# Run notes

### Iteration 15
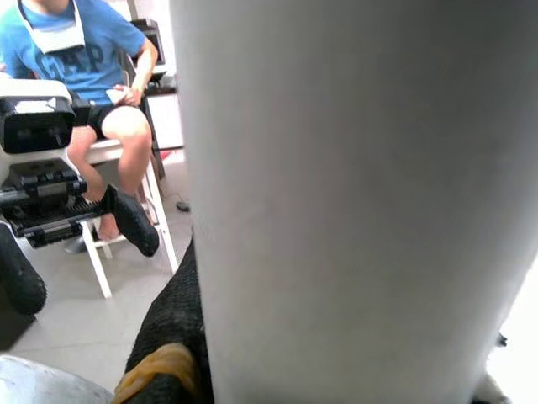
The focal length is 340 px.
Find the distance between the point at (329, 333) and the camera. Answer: Along the camera's viewing axis, the point at (329, 333) is 5.2 cm out.

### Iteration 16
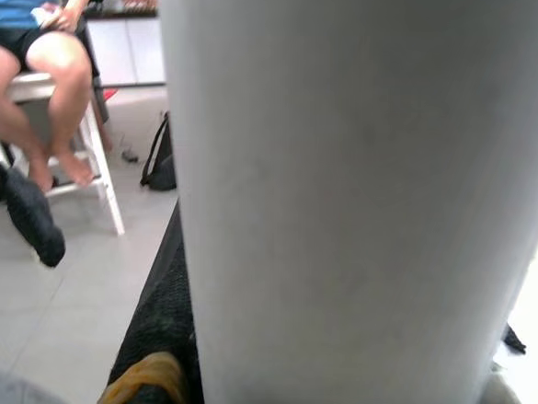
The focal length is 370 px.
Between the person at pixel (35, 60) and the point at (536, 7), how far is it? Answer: The point at (536, 7) and the person at pixel (35, 60) sit about 124.2 cm from each other.

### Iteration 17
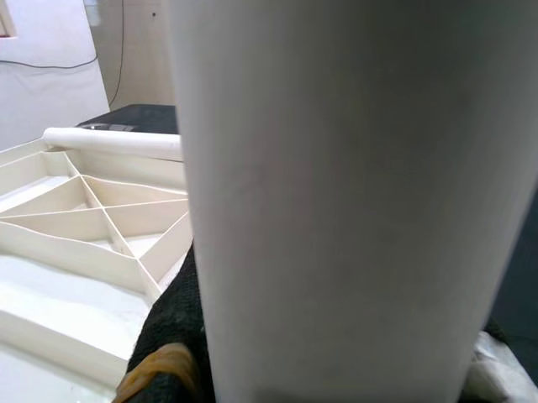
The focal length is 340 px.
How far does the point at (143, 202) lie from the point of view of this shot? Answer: The depth at the point at (143, 202) is 27.9 cm.
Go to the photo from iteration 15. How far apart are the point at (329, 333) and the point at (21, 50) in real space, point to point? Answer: The segment joining the point at (329, 333) and the point at (21, 50) has a length of 139.6 cm.

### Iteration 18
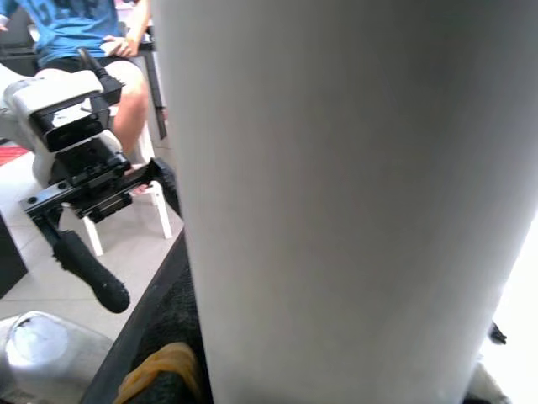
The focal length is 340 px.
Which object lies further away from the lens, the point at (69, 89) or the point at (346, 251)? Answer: Of the point at (69, 89) and the point at (346, 251), the one sitting further away is the point at (69, 89).
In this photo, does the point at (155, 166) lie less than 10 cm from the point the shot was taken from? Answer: no
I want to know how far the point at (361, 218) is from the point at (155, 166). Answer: The direct distance between the point at (361, 218) and the point at (155, 166) works out to 19.9 cm.
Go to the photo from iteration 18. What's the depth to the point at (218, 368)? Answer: Relative to the camera, the point at (218, 368) sits at a depth of 6.3 cm.
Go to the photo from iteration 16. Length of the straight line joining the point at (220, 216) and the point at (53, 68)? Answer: The point at (220, 216) and the point at (53, 68) sit about 119.0 cm from each other.
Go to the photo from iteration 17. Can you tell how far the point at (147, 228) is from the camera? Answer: Along the camera's viewing axis, the point at (147, 228) is 25.5 cm out.
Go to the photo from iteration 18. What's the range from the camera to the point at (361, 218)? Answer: The point at (361, 218) lies at roughly 4.4 cm from the camera.
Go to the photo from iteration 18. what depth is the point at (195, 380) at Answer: Relative to the camera, the point at (195, 380) sits at a depth of 6.3 cm.
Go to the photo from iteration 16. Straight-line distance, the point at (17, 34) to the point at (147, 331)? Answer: From the point at (17, 34) to the point at (147, 331) it is 126.5 cm.
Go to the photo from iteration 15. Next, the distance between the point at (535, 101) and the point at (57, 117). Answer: Straight-line distance, the point at (535, 101) to the point at (57, 117): 24.6 cm.
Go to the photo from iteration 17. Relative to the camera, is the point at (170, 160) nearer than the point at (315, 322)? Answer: no
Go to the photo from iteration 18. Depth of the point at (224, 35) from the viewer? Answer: In camera coordinates, the point at (224, 35) has a depth of 4.1 cm.
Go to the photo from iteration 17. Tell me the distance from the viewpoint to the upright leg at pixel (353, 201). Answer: Along the camera's viewing axis, the upright leg at pixel (353, 201) is 4.5 cm out.
